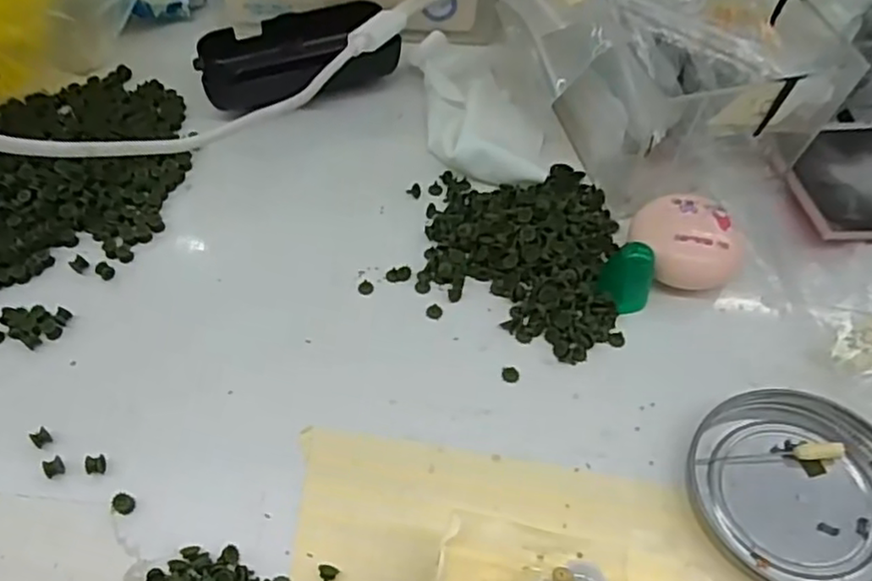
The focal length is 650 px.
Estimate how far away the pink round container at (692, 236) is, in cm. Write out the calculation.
Edge pixels: (628, 240), (742, 241)
Real span ≈ 5.1 cm
Span in pixels = sqrt((742 - 628)^2 + (241 - 240)^2) = 114 px
Depth = focal length * real span / span in pixels = 650 * 5.1 / 114 = 29.1 cm
